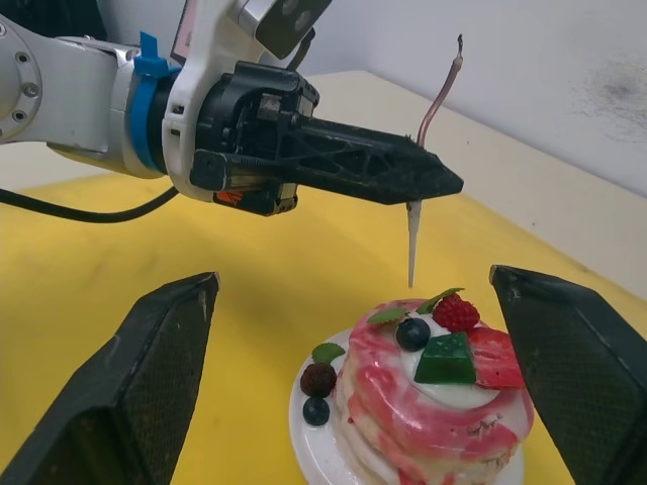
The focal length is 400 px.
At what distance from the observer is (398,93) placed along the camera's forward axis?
28.58 inches

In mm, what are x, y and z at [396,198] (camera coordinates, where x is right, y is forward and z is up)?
(30, 159, 16)

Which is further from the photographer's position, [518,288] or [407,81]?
[407,81]

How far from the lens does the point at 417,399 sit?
15.4cm

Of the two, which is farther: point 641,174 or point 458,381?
point 641,174

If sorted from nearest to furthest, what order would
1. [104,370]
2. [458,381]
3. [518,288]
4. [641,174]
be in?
1. [104,370]
2. [518,288]
3. [458,381]
4. [641,174]

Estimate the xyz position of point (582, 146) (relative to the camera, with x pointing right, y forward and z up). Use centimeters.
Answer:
(37.7, 56.5, 13.6)

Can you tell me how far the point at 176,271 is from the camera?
0.28 metres

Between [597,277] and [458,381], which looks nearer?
[458,381]

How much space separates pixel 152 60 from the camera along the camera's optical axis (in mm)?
167

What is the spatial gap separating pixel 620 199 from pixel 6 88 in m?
0.62

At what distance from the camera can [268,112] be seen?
0.16 m

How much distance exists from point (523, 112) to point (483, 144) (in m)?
0.10

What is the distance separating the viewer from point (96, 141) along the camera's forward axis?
182 mm

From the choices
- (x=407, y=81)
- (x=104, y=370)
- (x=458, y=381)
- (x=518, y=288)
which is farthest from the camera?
(x=407, y=81)

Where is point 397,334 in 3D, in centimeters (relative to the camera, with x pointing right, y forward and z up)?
(3.2, 16.8, -4.1)

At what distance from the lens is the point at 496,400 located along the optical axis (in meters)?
0.15

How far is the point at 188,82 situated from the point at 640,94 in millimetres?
590

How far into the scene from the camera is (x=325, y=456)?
0.19 meters

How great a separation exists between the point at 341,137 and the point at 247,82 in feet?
0.15

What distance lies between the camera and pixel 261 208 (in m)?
0.18

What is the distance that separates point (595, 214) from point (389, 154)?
0.43 metres

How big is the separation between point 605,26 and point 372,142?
0.55m
